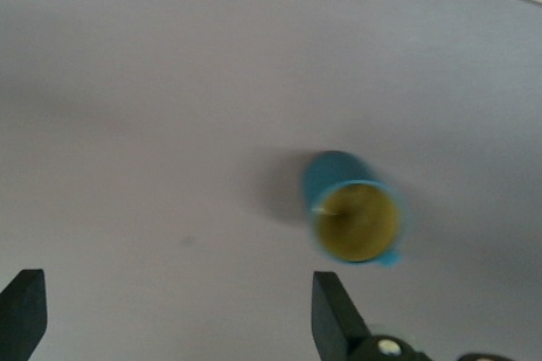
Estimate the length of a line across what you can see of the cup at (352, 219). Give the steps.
Real span ≈ 11.0 cm
Edge pixels: (352, 154), (352, 262)
Span in pixels = 262 − 154 = 108 px
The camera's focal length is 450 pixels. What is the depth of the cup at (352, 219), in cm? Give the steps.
Depth = focal length × real span / span in pixels = 450 × 11.0 / 108 = 45.8 cm
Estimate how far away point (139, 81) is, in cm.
48.6
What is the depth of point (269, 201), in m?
0.505
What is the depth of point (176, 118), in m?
0.492
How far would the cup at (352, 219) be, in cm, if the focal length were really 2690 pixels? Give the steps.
Depth = focal length × real span / span in pixels = 2690 × 11.0 / 108 = 274.0 cm
